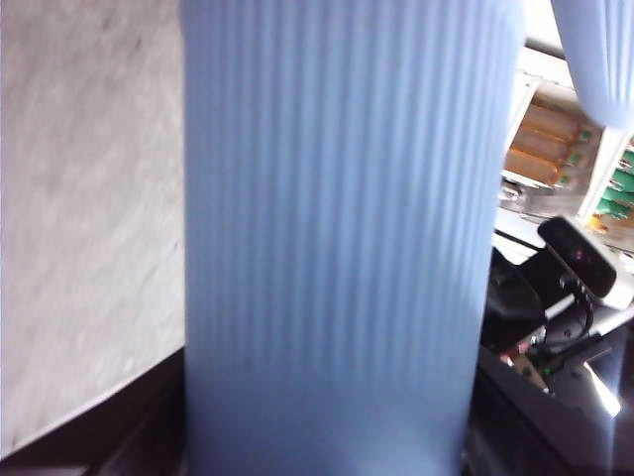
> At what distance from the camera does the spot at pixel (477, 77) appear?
8.0cm
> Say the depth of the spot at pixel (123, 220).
28.6cm
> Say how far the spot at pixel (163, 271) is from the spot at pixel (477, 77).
32.9cm
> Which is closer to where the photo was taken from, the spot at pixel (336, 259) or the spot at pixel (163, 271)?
the spot at pixel (336, 259)
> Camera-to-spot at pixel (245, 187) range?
8.1cm
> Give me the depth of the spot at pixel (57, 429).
7.8cm
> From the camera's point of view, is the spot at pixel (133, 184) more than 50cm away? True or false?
false
